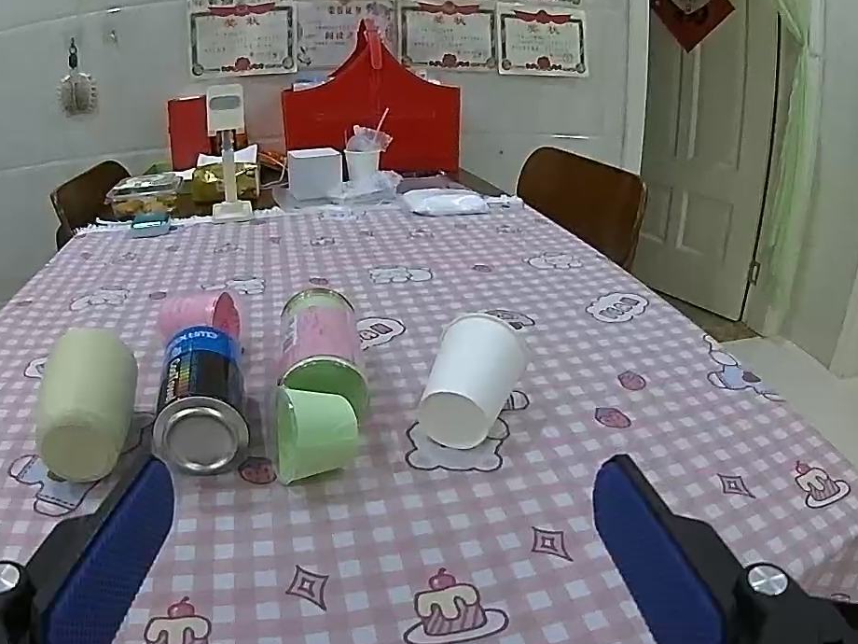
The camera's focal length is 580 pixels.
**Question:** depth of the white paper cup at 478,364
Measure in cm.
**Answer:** 40 cm

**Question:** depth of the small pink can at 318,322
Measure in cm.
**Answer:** 44 cm

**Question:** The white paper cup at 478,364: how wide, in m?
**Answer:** 0.06 m

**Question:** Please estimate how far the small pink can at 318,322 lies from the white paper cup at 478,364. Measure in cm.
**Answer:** 13 cm

